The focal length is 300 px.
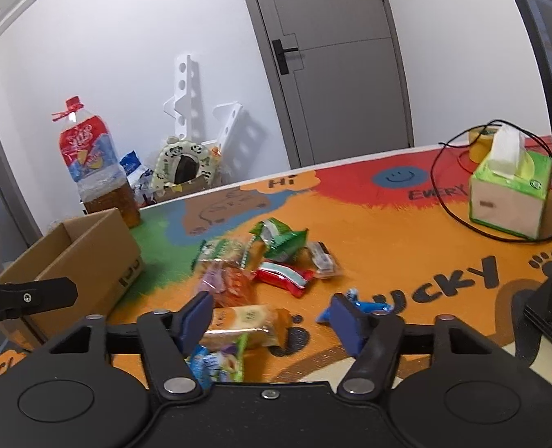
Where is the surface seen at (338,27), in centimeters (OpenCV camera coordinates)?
(39.2, -121.7, 158.1)

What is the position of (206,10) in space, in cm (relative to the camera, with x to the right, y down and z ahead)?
(-42.9, -134.9, 155.3)

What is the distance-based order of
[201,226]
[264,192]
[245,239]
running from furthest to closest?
[264,192], [201,226], [245,239]

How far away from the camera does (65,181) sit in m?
2.184

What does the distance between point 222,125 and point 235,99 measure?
20.0 cm

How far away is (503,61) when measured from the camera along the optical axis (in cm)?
68.7

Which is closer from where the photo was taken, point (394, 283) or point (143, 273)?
point (394, 283)

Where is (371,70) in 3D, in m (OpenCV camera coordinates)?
(0.611, -0.978, 1.703)

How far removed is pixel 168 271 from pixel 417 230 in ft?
1.072

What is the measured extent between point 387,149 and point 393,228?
5.861ft

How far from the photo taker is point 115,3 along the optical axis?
148.4 cm

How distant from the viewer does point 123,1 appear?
1478 millimetres

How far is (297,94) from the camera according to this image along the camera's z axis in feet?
5.950

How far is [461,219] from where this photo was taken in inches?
13.02

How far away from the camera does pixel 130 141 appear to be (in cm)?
200.0

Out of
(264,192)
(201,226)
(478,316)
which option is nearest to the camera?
(478,316)

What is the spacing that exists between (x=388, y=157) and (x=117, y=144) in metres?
2.067

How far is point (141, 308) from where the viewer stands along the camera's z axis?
33.7 cm

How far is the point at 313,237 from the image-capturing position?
385 mm

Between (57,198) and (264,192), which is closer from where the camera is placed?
(264,192)

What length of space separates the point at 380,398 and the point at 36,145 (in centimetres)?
297.7

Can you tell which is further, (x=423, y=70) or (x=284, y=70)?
(x=284, y=70)

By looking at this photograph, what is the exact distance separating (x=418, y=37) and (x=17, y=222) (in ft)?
11.430
